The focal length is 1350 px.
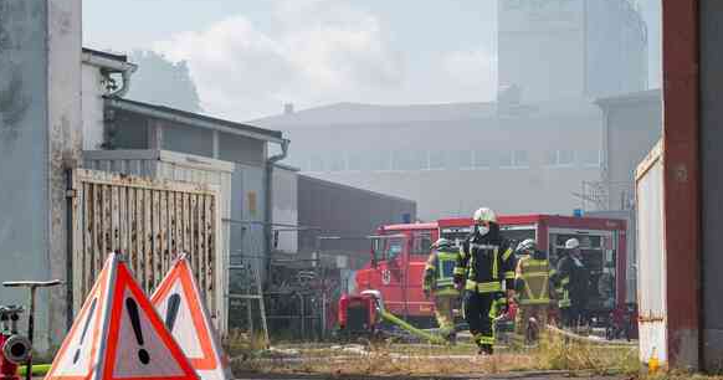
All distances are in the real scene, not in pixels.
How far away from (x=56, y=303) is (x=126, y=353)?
9002 mm

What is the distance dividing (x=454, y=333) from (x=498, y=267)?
3.80m

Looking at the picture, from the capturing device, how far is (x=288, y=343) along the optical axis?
2069 cm

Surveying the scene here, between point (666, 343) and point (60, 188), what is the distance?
303 inches

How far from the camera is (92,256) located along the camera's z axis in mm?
16386

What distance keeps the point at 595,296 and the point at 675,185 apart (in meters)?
12.0

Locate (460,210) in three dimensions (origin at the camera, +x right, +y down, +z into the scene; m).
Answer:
(5.30, 1.10, 72.44)

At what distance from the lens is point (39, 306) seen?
15785 millimetres

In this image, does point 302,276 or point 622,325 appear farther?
point 302,276

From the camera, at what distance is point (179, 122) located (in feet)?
94.3

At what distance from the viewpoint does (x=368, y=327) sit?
874 inches

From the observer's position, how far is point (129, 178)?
16.9 meters

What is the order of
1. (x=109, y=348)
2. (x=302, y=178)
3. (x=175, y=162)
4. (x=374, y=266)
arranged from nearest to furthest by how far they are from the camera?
(x=109, y=348)
(x=175, y=162)
(x=374, y=266)
(x=302, y=178)

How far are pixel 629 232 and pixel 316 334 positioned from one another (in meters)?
14.7

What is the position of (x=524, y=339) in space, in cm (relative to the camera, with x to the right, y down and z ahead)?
(244, 223, 2010)

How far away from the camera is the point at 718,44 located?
12.1m

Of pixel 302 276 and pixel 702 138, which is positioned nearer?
pixel 702 138

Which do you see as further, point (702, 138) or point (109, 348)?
point (702, 138)

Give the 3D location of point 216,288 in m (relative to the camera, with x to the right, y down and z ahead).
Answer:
(-1.98, 1.35, 18.35)

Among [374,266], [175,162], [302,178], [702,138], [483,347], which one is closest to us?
[702,138]

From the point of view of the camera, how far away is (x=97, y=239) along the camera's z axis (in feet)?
53.9

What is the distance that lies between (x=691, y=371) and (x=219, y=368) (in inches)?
211

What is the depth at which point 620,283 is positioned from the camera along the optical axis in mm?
25437
